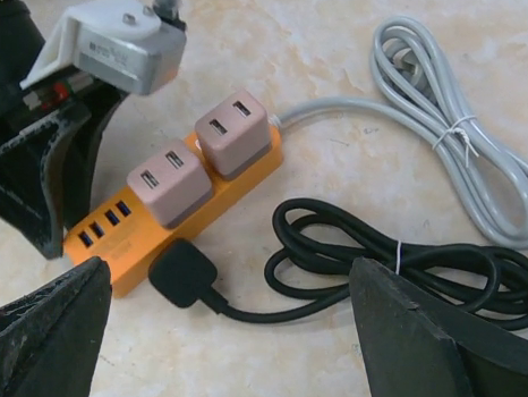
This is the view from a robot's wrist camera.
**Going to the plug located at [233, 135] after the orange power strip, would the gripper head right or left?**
right

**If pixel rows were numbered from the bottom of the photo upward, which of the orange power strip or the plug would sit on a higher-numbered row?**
the plug

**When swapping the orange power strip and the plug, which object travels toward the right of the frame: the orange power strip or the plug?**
the orange power strip

